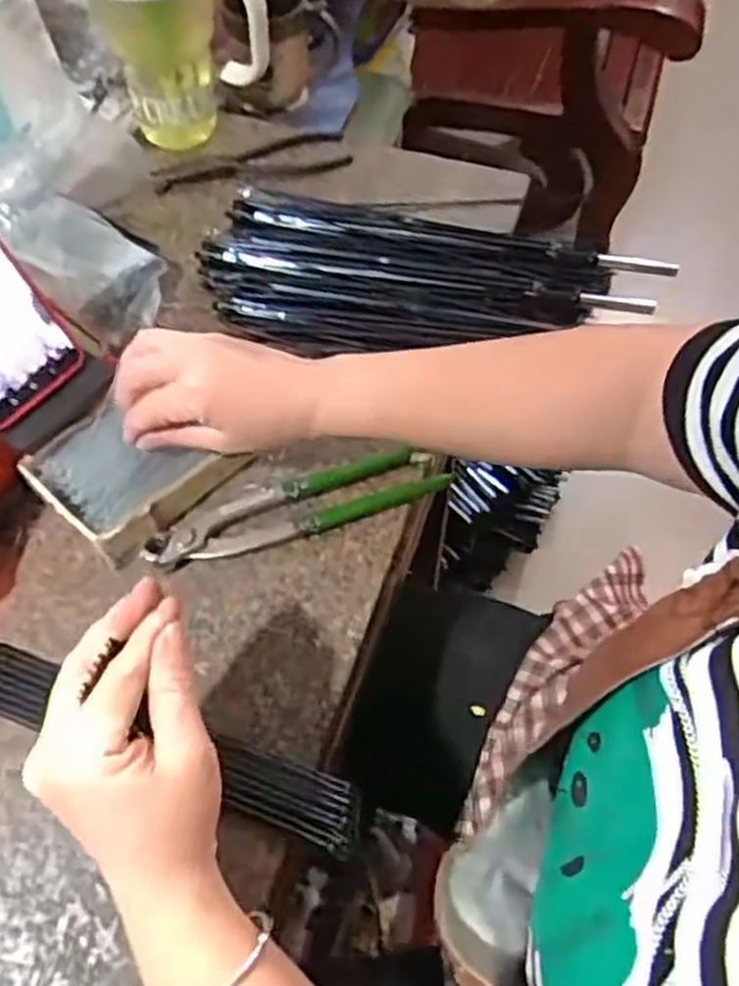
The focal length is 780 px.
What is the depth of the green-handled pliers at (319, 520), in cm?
50.1
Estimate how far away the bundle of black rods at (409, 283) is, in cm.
59.8
